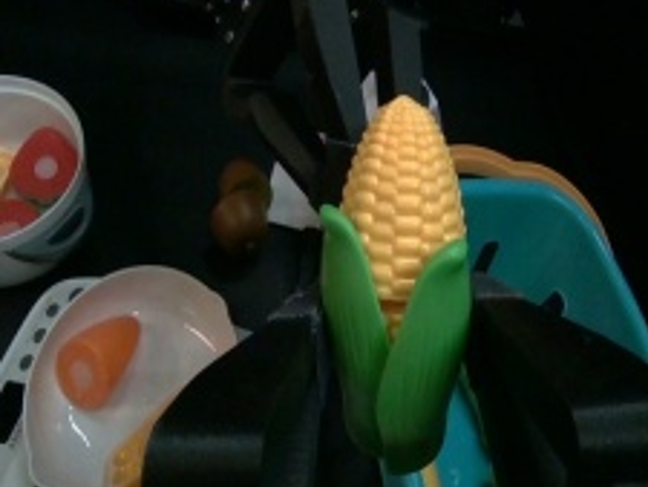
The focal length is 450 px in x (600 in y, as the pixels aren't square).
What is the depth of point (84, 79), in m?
0.436
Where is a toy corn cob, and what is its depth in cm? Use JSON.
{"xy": [396, 272], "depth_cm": 10.5}
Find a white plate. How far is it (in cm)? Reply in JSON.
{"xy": [185, 324], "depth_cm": 31.4}
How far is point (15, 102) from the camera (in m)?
0.348
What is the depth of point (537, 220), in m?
0.330
